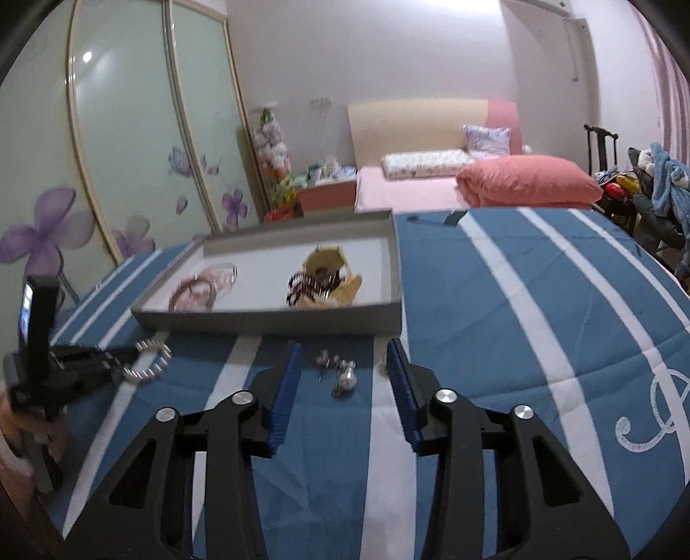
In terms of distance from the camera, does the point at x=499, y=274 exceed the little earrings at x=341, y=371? Yes
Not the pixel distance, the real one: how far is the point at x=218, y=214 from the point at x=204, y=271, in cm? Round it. 145 centimetres
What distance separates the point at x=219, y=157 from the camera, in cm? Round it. 160 centimetres
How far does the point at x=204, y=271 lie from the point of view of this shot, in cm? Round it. 37 centimetres
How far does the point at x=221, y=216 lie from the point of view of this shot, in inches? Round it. 64 inches
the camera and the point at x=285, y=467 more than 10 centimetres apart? Yes
